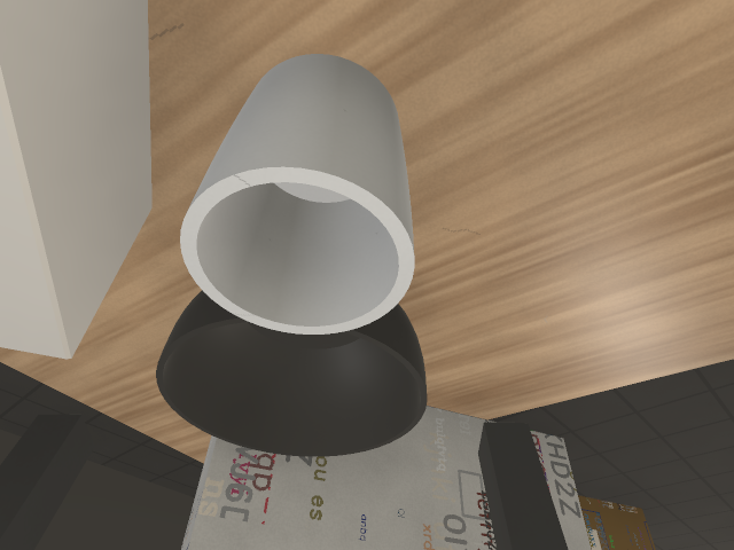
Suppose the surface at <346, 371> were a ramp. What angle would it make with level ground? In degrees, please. 56
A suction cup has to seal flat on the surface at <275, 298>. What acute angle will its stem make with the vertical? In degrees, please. 89
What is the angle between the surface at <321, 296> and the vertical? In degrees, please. 1
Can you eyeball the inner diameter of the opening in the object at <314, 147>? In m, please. 0.040
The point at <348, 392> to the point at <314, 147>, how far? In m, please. 0.133
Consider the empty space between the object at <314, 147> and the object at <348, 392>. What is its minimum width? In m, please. 0.008
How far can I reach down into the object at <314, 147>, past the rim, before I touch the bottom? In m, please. 0.044
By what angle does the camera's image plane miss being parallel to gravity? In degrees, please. 44
